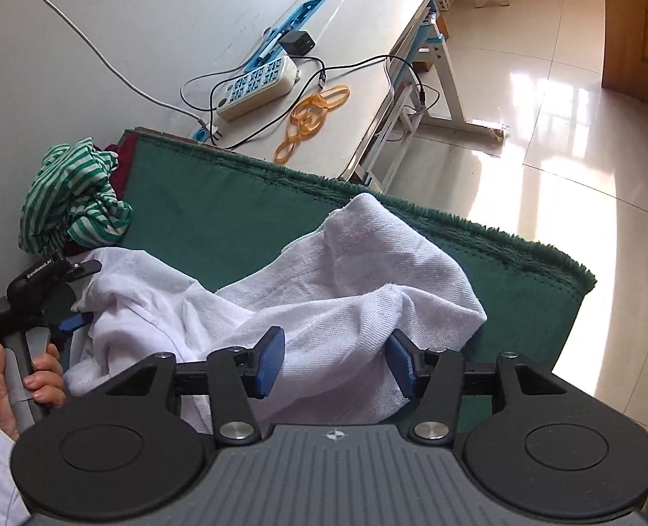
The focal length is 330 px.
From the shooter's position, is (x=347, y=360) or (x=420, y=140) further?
(x=420, y=140)

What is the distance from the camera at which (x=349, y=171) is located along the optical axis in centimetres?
40.0

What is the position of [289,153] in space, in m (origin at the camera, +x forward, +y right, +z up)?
(0.461, -0.051, 0.158)

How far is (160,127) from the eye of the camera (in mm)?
656

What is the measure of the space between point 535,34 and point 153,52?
149.2 centimetres

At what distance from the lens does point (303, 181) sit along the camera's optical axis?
24.4 cm

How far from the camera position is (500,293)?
14.9 cm

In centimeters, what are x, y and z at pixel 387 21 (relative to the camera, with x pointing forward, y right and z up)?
(48.0, 11.4, 44.2)

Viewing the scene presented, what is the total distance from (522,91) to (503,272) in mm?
1201

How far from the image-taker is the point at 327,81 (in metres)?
0.482

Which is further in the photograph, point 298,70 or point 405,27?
point 298,70

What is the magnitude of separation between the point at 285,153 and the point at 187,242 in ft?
0.753

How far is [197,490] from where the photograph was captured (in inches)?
1.64

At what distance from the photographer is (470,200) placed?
93.6 centimetres

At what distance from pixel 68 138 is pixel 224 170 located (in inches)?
20.14

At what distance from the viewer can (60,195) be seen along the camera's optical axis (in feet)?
1.236

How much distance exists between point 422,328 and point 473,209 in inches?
35.47

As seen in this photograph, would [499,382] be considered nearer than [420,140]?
Yes

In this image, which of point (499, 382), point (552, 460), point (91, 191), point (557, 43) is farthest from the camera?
point (557, 43)

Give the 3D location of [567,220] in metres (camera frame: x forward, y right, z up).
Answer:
(0.755, 0.694, 0.117)

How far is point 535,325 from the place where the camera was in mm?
133

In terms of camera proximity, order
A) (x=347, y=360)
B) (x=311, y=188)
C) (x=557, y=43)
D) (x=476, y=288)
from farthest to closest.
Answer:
(x=557, y=43)
(x=311, y=188)
(x=476, y=288)
(x=347, y=360)

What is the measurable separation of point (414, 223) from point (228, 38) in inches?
31.02
